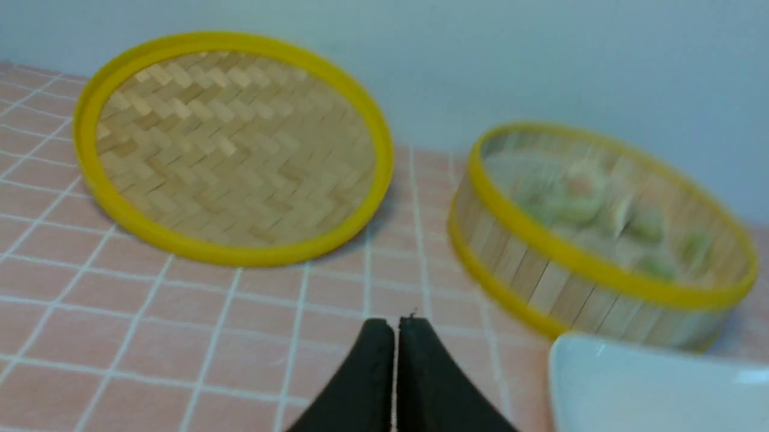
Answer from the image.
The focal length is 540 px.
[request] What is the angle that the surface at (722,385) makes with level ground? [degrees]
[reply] About 37 deg.
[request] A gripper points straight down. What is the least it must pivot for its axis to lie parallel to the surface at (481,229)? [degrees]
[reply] About 2 deg.
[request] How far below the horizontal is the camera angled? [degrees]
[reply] About 31 deg.
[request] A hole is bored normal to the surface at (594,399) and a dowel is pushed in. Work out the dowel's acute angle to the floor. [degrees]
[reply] About 83 deg.
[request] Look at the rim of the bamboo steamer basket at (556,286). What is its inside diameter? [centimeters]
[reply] About 25.0 centimetres.
